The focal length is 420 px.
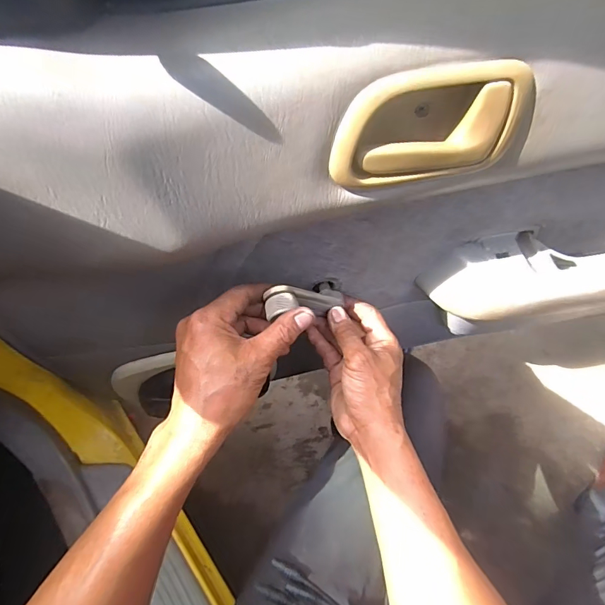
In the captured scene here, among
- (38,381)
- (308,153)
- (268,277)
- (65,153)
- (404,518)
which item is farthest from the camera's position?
(38,381)

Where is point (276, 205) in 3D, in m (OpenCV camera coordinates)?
(-0.017, -0.064, 0.276)

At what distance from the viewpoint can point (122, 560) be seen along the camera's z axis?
0.281 m

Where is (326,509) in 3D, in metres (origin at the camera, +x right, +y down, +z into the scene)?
(0.025, 0.210, 0.424)

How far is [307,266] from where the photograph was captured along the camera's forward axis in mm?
405

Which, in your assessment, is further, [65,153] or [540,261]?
[540,261]

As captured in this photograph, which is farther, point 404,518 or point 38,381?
point 38,381

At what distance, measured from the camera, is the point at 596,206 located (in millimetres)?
425

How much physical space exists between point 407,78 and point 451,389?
923 millimetres

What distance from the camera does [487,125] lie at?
26.0 cm

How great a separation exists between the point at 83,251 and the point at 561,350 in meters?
1.067

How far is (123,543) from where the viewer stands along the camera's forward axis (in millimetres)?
283

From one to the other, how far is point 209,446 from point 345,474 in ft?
0.621

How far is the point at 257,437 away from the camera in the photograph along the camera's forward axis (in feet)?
2.933

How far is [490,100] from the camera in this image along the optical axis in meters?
0.250

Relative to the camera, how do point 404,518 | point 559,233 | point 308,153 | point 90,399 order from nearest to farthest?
point 308,153 < point 404,518 < point 559,233 < point 90,399

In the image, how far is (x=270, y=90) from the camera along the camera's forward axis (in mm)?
222

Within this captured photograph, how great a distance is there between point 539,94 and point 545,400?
86.9cm

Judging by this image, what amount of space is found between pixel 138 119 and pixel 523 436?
3.208 ft

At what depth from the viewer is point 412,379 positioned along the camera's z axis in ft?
1.565

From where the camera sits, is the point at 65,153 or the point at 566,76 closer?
the point at 65,153

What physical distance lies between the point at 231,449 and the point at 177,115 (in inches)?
30.87

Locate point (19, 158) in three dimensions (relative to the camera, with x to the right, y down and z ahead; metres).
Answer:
(-0.141, -0.071, 0.208)
